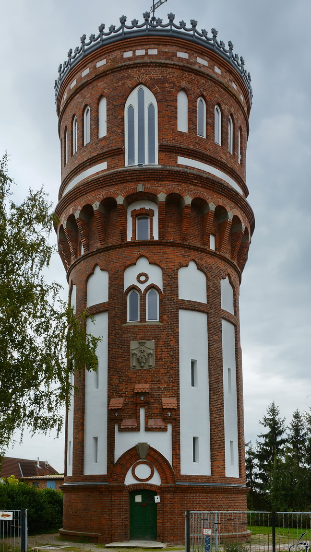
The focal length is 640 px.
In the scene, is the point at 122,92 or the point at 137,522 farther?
the point at 122,92

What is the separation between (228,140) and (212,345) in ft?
30.2

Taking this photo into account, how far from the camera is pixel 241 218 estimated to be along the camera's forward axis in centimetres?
2748

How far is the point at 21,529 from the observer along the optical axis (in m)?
18.7

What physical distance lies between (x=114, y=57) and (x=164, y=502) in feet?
58.9

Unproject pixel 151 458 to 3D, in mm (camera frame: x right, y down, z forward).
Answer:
(-145, 6510, 22876)

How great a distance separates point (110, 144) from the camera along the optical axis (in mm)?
26454

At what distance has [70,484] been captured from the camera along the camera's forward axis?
81.0ft

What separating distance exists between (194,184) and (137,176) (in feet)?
7.64

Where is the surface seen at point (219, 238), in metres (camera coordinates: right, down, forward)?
(2.68, -1.60, 27.04)

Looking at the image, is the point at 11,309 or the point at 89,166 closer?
the point at 11,309

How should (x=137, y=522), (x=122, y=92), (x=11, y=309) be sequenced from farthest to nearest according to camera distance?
(x=122, y=92), (x=137, y=522), (x=11, y=309)

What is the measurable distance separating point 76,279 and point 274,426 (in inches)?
1142

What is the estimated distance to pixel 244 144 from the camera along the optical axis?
30.3m

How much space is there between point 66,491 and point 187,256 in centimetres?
1037

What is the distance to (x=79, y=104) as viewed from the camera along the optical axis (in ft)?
93.1

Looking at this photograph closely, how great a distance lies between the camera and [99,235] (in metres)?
26.3

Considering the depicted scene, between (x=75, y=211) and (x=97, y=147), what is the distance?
2.83 m

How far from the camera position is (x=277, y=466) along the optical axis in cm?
4288

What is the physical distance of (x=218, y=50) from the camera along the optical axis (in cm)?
2804

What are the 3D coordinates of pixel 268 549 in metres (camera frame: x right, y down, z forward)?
(3.43, 8.36, 19.60)

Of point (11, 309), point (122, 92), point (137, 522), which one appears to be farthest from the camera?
point (122, 92)

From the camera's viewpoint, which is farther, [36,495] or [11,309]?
[36,495]
